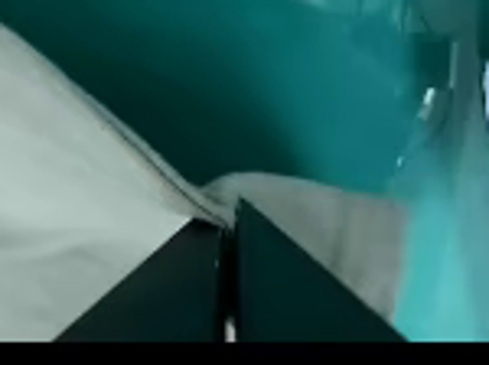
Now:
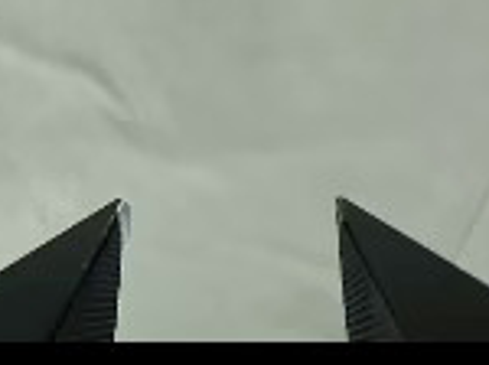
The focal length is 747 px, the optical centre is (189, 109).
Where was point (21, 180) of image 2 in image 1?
out of view
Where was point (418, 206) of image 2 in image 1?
out of view
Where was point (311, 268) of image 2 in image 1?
out of view
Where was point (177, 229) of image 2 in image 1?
out of view
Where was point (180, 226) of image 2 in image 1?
out of view
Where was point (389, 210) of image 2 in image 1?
out of view
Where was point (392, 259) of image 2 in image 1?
on the gripper
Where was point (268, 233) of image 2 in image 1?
out of view
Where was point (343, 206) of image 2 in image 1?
on the gripper
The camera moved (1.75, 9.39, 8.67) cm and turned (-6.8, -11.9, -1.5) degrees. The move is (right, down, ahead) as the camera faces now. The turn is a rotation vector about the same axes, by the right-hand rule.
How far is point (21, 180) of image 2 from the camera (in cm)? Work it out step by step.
Match in image 1: out of view, so can't triangulate
Depth ≈ 37.5 cm
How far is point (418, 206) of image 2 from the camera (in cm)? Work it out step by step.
Match in image 1: out of view, so can't triangulate
Depth ≈ 29.8 cm
